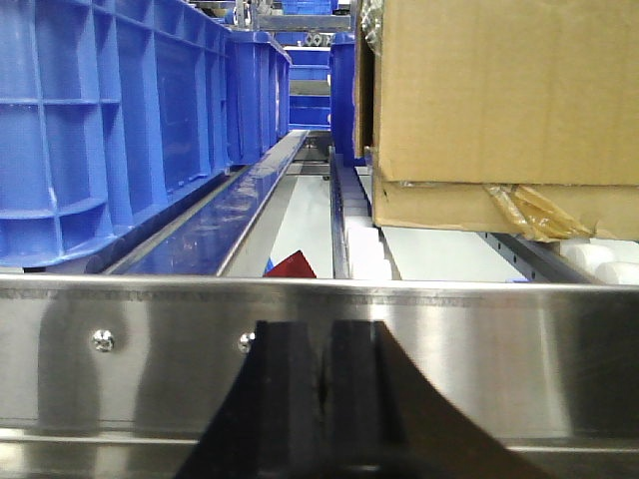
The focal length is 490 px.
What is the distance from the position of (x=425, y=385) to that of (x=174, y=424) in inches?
5.93

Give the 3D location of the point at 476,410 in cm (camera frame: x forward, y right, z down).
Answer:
(20.4, 6.4, 7.6)

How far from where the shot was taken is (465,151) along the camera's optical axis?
32.8 centimetres

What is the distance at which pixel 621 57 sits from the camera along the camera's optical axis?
1.022 feet

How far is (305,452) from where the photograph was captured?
2.78 inches

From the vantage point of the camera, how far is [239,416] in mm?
80

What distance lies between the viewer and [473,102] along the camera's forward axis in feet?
1.046

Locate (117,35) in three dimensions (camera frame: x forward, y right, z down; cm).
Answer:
(29.8, -11.9, -11.2)

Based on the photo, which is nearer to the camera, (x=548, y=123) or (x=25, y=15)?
(x=25, y=15)

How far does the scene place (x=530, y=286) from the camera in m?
0.197

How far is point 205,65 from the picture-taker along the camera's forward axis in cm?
50.6

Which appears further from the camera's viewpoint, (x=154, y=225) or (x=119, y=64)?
(x=154, y=225)

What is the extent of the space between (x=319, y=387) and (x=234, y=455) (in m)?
0.022

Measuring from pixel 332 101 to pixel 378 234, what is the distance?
44.2 cm

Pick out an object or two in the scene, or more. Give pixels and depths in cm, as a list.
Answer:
- brushed steel rail (319, 329): 20.4 cm

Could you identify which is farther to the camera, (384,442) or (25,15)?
(25,15)

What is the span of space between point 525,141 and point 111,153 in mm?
260

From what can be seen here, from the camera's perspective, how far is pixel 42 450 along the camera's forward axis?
0.672 ft
